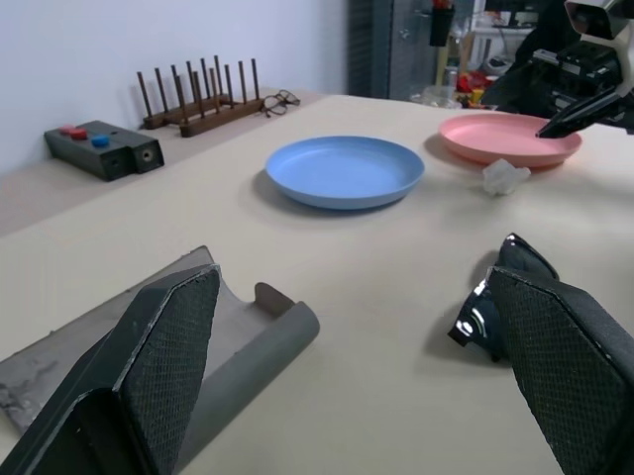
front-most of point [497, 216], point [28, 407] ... point [28, 407]
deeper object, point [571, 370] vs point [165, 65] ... point [165, 65]
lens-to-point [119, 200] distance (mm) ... 465
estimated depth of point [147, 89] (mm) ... 707
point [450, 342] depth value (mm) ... 262
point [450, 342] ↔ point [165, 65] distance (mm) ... 721
